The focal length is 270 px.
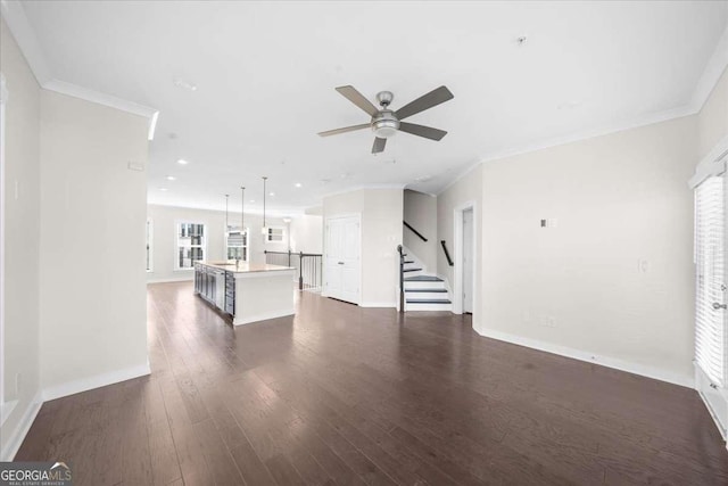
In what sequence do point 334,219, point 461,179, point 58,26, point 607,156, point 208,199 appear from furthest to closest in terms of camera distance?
point 208,199 > point 334,219 > point 461,179 > point 607,156 > point 58,26

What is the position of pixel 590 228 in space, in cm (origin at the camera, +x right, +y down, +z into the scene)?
(275, -18, 324)

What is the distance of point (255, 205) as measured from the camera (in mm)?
9320

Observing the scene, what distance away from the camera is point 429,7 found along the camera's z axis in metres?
1.58

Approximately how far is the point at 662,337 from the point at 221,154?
6.01m

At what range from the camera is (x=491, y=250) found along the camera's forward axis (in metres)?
4.09

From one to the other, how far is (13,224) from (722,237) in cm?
515

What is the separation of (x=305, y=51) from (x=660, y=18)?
230 cm

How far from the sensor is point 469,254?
5.47 m

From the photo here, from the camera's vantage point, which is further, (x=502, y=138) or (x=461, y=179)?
(x=461, y=179)

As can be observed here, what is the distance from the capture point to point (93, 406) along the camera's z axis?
2.21 m

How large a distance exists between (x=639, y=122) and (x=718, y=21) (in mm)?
1454

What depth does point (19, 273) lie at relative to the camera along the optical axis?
1.90 m

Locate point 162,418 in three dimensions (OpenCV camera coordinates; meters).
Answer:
(-1.59, 1.38, 2.10)

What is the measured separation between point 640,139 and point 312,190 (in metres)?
5.81

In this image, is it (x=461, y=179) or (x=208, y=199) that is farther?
(x=208, y=199)

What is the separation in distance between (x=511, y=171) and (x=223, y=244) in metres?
10.0

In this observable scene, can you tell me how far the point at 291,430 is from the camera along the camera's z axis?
1.97 metres

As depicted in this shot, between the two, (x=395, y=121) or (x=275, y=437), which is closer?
(x=275, y=437)

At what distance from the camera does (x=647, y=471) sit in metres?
1.66

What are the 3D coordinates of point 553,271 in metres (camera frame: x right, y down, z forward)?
(2.49, 0.37, 3.50)

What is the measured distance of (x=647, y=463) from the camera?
172 centimetres

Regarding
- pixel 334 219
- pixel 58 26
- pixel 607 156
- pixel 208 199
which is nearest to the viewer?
pixel 58 26
